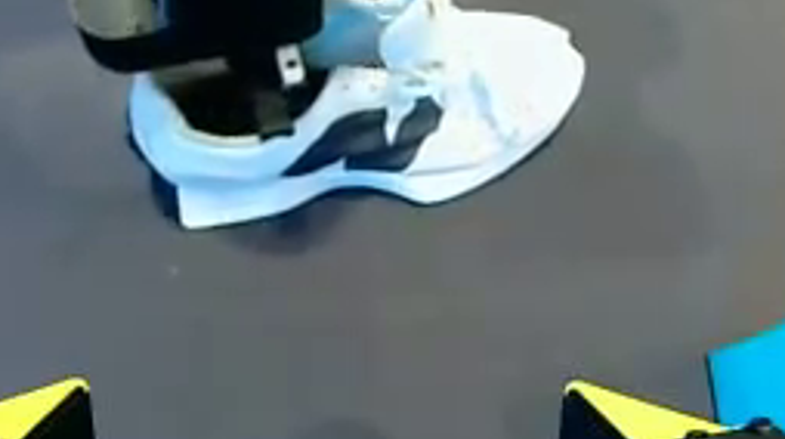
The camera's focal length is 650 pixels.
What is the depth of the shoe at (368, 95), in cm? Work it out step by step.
Actual span ≈ 24.1 cm
Edges: (177, 209), (504, 16)
Span in the image = √((504 - 177)² + (209 - 16)²) = 380 px
Distance from the camera = focal length · actual span / span in the image = 650 · 24.1 / 380 = 41.2 cm
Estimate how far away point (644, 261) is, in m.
0.396
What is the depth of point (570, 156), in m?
0.430
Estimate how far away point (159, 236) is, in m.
0.412
